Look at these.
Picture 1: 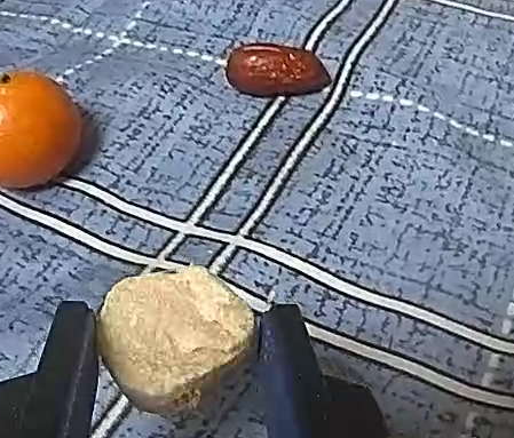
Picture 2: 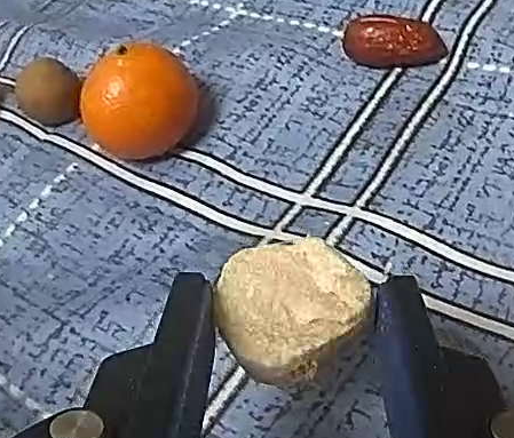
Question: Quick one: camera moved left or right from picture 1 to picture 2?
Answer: left

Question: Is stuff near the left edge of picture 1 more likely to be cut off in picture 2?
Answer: no

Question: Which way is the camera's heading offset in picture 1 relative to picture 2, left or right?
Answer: right

